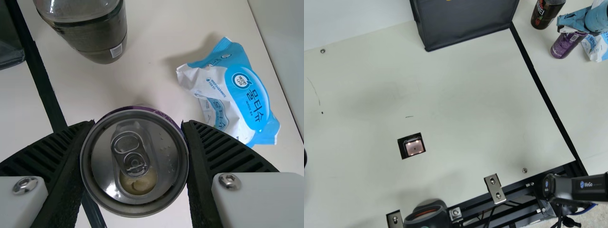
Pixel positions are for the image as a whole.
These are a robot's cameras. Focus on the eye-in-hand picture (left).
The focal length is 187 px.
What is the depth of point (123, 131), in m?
0.094
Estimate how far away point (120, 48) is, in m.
0.211
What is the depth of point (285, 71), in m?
0.258
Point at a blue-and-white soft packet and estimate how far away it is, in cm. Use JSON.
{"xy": [244, 95], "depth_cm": 19.5}
